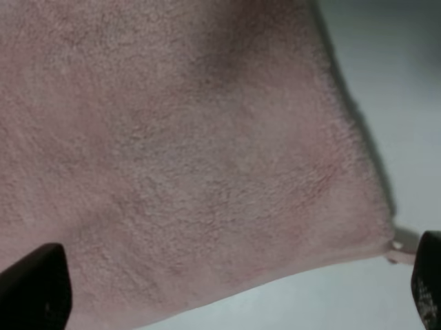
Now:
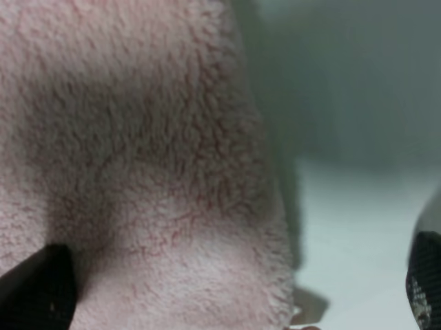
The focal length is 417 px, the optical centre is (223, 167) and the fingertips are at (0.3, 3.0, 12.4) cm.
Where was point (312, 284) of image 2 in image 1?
[407, 224]
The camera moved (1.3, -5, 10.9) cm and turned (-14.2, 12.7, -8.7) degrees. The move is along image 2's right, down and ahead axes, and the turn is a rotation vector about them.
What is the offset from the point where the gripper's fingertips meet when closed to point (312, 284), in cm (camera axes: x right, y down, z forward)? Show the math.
Match in image 1: (407, 224)
Lens distortion: small
Without the rotation = (407, 224) rotated by (14.2, -12.7, 8.7) degrees = (302, 138)
Disparity in y = 138 - 284 = -146 px
Pixels from centre = 138 - 167 = -29 px
Depth = (focal length * move down - pixels from centre * move ahead) / disparity = (417 * (-5) - (-29) * 10.9) / (-146) = (-2085 - (-316.1)) / (-146) = -1768.9 / (-146) = 12.1 cm
Right of the camera = (x - centre x) * depth / focal length = (312 - 223) * 12.1 / 417 = 2.6 cm
Down from the camera = (y - centre y) * depth / focal length = (284 - 167) * 12.1 / 417 = 3.4 cm
Offset = (right, down, depth) - fingertips = (2.6, 3.4, 12.1) - (0.3, 3.0, 12.4) = (2.3, 0.4, -0.3) cm
Between the fingers? maybe
